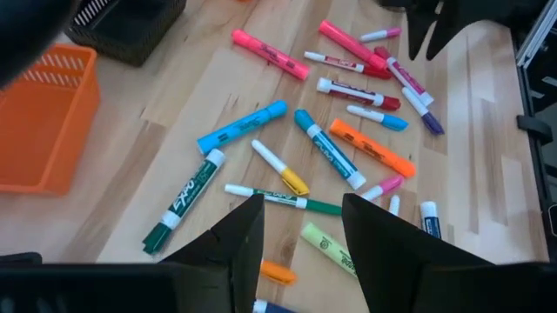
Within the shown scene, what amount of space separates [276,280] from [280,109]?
0.641ft

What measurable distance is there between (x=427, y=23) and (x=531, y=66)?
0.47m

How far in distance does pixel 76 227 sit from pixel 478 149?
20.08 inches

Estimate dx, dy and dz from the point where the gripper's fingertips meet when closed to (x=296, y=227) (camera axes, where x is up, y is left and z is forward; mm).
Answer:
(-54, -7, 196)

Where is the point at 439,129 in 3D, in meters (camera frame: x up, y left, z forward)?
(0.043, -0.226, 0.399)

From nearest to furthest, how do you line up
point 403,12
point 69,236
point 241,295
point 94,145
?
point 241,295 → point 69,236 → point 94,145 → point 403,12

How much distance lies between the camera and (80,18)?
34.3cm

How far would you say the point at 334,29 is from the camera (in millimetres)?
436

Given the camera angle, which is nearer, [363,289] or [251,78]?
[363,289]

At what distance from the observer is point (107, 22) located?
14.61 inches

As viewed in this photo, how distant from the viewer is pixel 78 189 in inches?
10.92

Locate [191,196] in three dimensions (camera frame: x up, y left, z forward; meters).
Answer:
(-0.037, 0.089, 0.282)

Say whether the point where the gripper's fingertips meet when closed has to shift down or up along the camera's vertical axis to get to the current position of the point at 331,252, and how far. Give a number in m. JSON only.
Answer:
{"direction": "down", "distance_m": 0.076}

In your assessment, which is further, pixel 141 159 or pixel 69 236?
pixel 141 159

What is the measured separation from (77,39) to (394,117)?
40.9 cm

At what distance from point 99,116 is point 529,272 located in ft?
1.21

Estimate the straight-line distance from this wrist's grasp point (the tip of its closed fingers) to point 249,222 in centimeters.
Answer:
3.5

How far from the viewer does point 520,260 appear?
1.130 feet

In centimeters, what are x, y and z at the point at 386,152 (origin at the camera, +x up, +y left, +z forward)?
(0.9, -13.4, 35.4)

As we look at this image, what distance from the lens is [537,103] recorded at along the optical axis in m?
0.67

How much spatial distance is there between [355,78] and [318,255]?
26.2cm

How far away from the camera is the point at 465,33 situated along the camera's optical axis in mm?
528

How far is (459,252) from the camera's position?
2.48 inches

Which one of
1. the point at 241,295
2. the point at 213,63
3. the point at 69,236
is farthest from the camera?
the point at 213,63

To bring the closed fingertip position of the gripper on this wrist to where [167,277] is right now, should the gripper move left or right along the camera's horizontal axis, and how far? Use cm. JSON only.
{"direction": "left", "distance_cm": 2.4}

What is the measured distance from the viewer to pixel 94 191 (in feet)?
0.92

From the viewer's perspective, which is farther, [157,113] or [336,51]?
[336,51]
